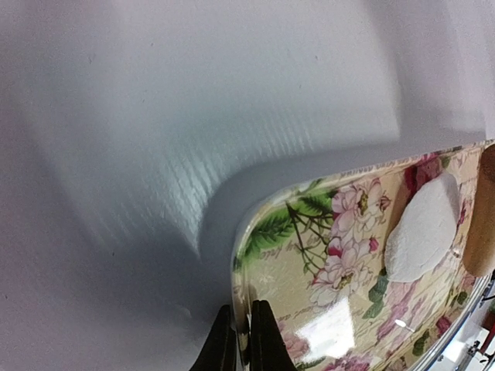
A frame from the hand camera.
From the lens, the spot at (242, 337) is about 8.5 centimeters away.
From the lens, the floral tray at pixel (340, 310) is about 11.9 centimeters away.
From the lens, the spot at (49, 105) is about 6.0 centimeters away.
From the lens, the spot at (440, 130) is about 13.5 centimeters away.
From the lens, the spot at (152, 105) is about 7.2 centimeters away.
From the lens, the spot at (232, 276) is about 8.9 centimeters away.
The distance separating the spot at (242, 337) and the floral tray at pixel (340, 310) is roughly 6.2 centimeters.
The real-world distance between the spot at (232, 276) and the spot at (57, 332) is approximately 7.1 centimeters.
